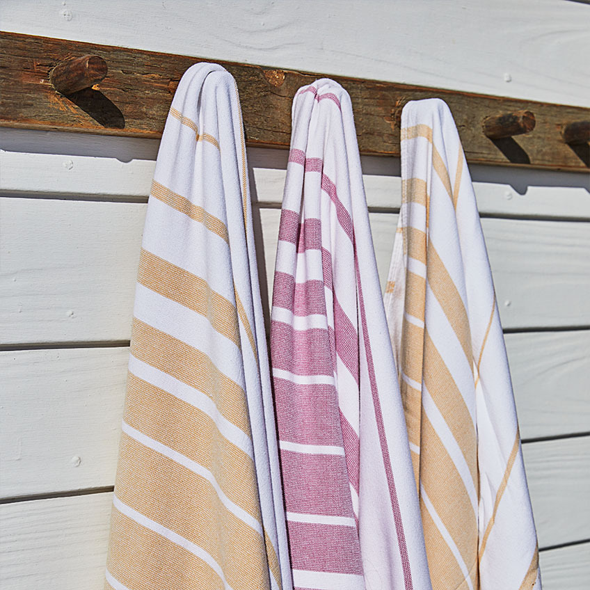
The width across the wooden peg at (78, 74) works out to 0.036 m.
